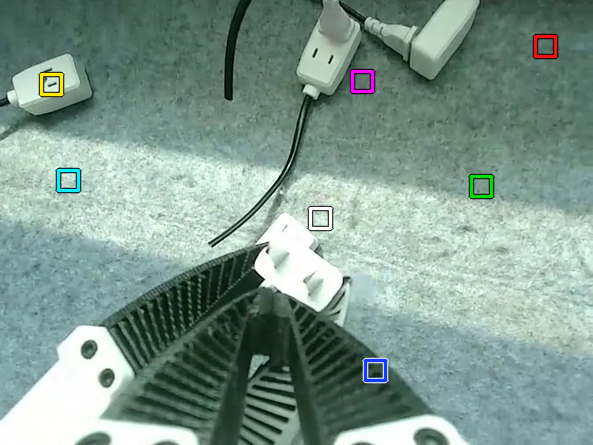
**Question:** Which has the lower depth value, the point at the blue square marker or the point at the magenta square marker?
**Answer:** point at the blue square marker

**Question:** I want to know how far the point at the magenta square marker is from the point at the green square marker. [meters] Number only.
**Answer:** 0.105

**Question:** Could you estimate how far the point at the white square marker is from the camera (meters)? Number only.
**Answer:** 0.281

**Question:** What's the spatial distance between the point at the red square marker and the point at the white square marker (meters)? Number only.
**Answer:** 0.185

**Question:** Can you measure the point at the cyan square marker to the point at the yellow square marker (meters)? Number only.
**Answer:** 0.068

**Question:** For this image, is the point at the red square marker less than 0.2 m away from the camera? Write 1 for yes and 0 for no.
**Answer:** 0

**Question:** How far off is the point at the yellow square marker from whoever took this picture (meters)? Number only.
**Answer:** 0.295

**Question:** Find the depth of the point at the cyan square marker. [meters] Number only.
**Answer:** 0.303

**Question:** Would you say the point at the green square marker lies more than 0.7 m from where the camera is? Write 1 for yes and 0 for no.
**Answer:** 0

